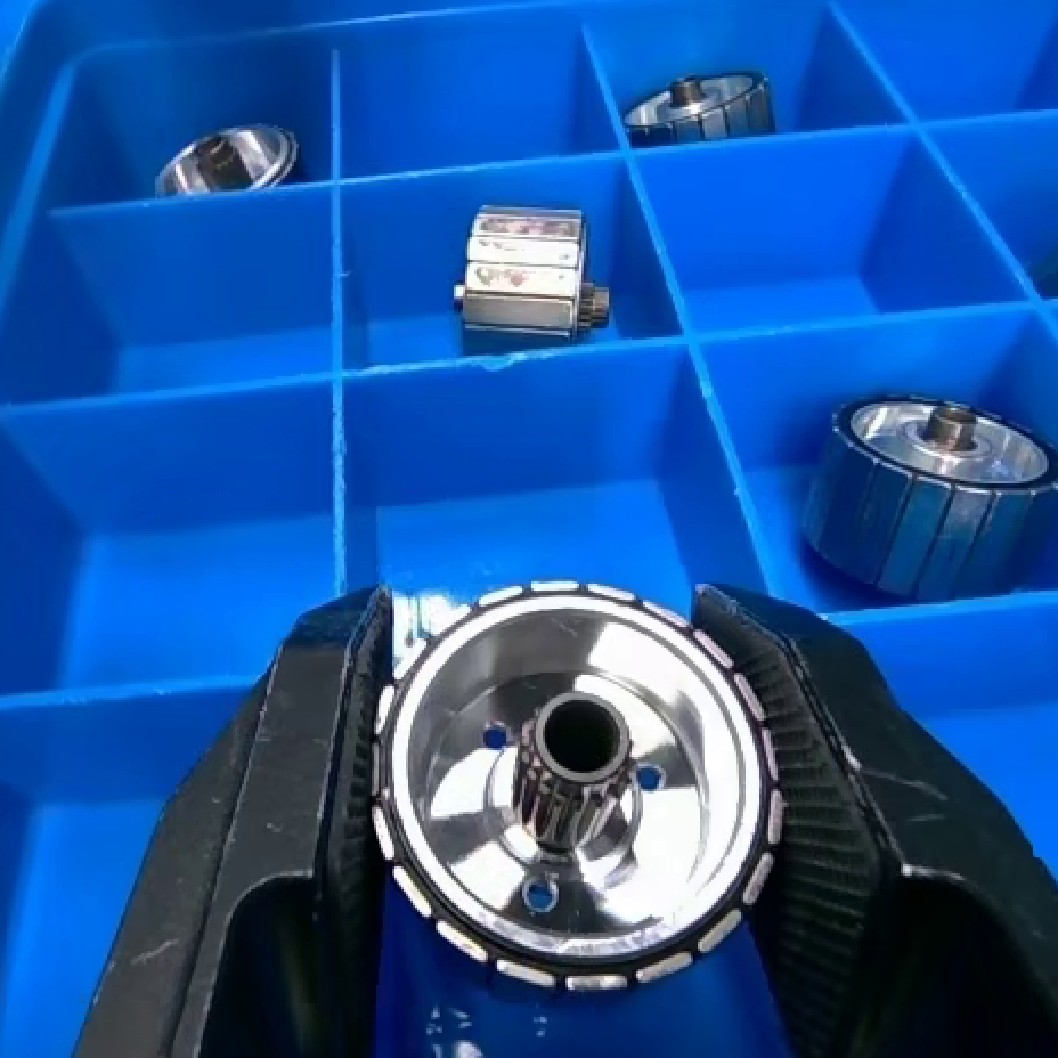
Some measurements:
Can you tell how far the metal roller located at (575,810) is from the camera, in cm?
7.3 centimeters.
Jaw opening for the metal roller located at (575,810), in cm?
3.4 centimeters.
